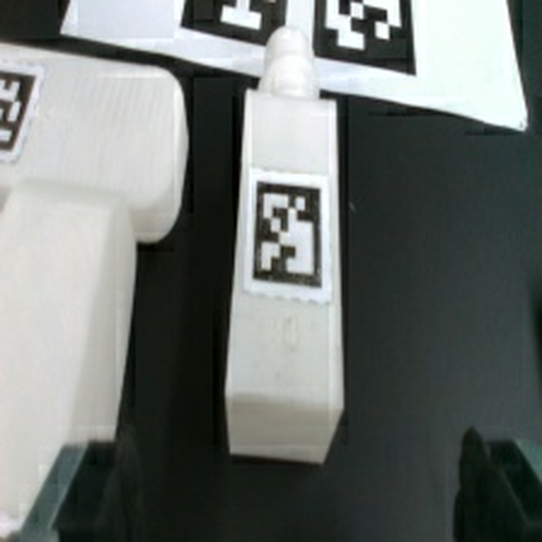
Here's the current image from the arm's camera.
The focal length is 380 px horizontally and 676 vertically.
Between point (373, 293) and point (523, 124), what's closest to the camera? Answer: point (373, 293)
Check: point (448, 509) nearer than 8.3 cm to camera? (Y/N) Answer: N
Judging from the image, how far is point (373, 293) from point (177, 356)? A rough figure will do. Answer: 7 cm
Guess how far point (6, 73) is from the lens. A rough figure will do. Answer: 14 cm
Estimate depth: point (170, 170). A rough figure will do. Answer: 13 cm
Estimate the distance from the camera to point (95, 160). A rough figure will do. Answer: 13 cm
